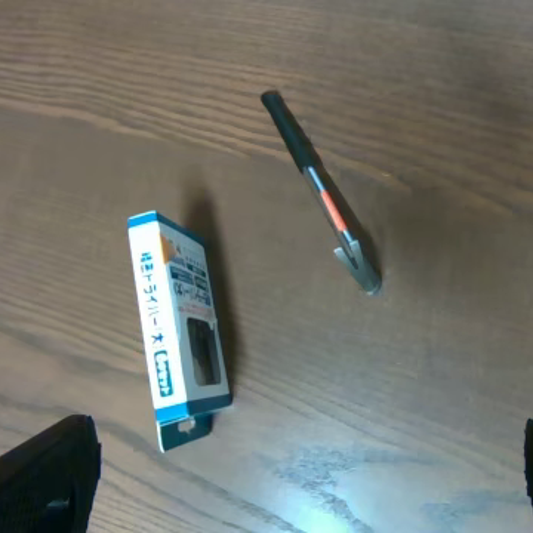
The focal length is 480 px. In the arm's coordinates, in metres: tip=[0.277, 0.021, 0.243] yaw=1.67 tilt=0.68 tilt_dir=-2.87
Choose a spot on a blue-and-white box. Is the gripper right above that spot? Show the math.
Blue-and-white box: pixel (169, 264)
Spot straight below the gripper: (374, 391)
Error right in the image ≈ -0.127 m
Error up in the image ≈ 0.080 m
Image right, in the arm's axes = (cos(yaw), sin(yaw)) = (cos(1.67), sin(1.67)) = (-0.099, 0.995)
Image up, in the arm's axes = (-sin(yaw), cos(yaw)) = (-0.995, -0.099)
Move = error right * image right + error up * image up = -0.127 * (-0.099, 0.995) + 0.080 * (-0.995, -0.099) = (-0.067, -0.134) m
New position = tip + move = (0.277, 0.021) + (-0.067, -0.134) = (0.210, -0.113) m
Distance to move = sqrt((-0.067)^2 + (-0.134)^2) = 0.150 m
Lined up (within 0.02 m)? 0.150 >= 0.02, so no
